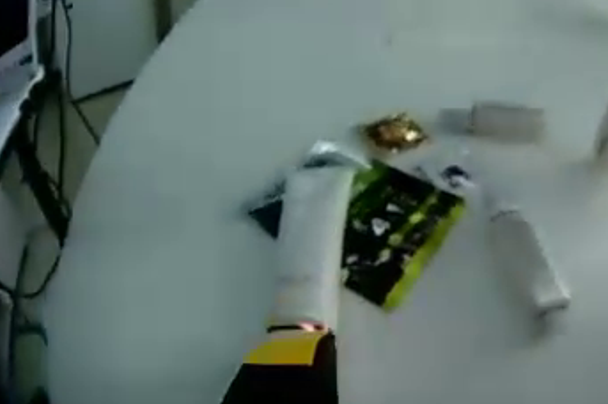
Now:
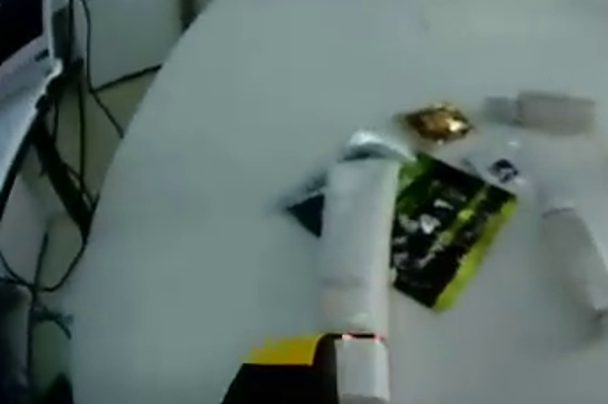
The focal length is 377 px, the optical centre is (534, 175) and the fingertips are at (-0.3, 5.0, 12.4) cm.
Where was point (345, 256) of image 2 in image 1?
[301, 258]
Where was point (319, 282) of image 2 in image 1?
[276, 283]
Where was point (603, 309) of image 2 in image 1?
[546, 306]
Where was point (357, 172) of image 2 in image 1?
[314, 179]
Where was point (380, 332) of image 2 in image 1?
[331, 329]
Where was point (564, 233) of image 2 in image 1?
[511, 234]
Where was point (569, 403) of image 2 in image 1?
[515, 398]
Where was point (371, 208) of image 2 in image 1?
[326, 212]
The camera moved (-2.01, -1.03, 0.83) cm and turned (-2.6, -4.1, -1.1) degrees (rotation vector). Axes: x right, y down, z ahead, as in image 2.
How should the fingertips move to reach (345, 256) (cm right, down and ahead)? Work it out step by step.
Same point in image 1: (301, 258)
Lens distortion: too large to triangulate
Estimated depth: about 20.0 cm
Right of the camera: about -11.2 cm
Down from the camera: about 4.8 cm
Offset = (right, down, depth) - fingertips = (-11.2, 4.8, 20.0) - (-0.3, 5.0, 12.4) = (-10.9, -0.2, 7.6) cm
Is that point where the fingertips would close? no
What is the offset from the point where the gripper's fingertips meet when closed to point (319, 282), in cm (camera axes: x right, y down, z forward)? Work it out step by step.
Same point in image 1: (276, 283)
Lens distortion: too large to triangulate
Estimated depth: about 18.9 cm
Right of the camera: about -12.6 cm
Down from the camera: about 6.3 cm
Offset = (right, down, depth) - fingertips = (-12.6, 6.3, 18.9) - (-0.3, 5.0, 12.4) = (-12.3, 1.3, 6.5) cm
Is that point where the fingertips would close? no
